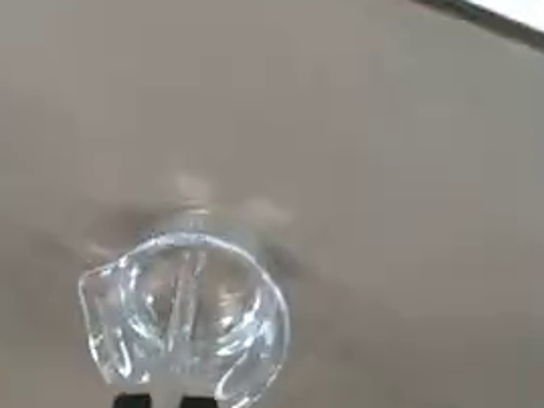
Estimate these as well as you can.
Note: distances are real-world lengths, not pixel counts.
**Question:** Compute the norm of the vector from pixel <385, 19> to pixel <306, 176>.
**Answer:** Approximately 6.5 centimetres.

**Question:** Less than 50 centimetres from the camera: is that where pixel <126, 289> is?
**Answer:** Yes.

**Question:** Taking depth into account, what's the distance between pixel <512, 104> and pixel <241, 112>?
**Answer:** Approximately 10.1 centimetres.

